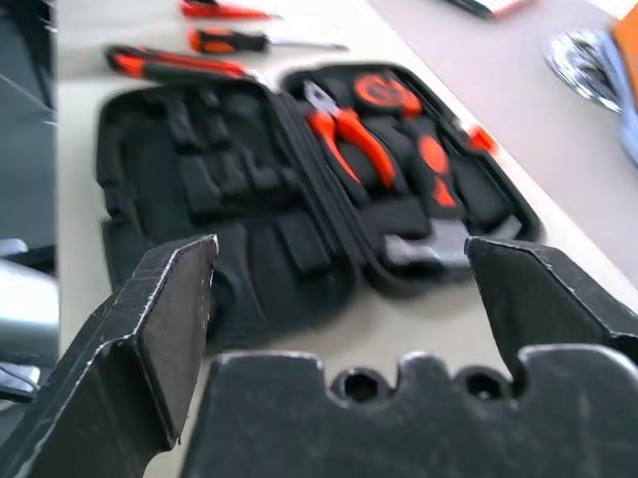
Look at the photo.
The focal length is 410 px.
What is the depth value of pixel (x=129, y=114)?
Approximately 34 centimetres.
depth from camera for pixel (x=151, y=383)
Approximately 6 centimetres.
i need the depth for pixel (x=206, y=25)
Approximately 48 centimetres.
